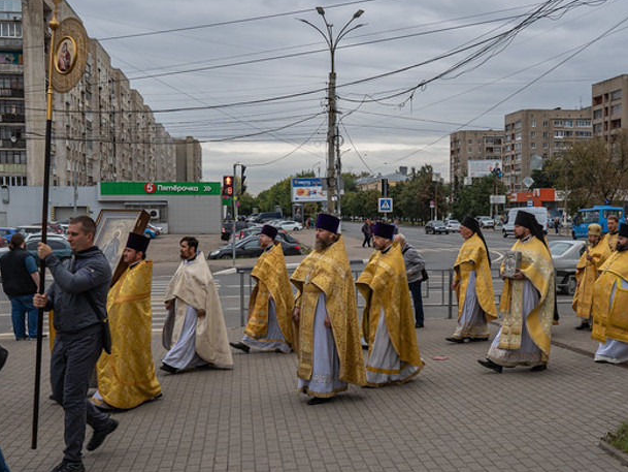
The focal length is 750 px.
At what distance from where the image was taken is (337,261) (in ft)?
25.9

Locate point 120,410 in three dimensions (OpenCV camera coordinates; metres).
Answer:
(-1.94, 1.76, 7.66)

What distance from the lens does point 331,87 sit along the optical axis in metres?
26.1

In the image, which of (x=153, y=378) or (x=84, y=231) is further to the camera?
(x=153, y=378)

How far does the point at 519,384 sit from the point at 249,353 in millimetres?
4253

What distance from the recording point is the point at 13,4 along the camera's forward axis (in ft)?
231

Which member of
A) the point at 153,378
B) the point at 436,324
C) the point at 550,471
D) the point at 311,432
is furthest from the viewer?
the point at 436,324

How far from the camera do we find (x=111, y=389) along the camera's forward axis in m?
7.63

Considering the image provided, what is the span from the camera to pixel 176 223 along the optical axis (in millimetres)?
67355

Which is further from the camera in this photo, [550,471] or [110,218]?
[110,218]

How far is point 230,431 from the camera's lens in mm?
6718

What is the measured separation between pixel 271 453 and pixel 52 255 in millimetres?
2266

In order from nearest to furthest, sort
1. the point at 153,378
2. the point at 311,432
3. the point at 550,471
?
the point at 550,471 → the point at 311,432 → the point at 153,378

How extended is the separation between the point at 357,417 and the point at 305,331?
1.08 m

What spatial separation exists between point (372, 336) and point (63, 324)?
3854mm

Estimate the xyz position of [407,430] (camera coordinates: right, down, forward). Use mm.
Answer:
(845, 1741, 6619)

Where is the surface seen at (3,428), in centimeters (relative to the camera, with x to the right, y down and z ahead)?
(-286, 179, 712)

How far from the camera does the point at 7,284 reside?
11431 mm

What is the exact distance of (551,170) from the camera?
69237 mm

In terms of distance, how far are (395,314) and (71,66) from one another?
14.1 feet

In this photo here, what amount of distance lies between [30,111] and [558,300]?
62.0 metres

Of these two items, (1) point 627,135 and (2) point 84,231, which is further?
(1) point 627,135

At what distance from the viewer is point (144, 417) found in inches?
289
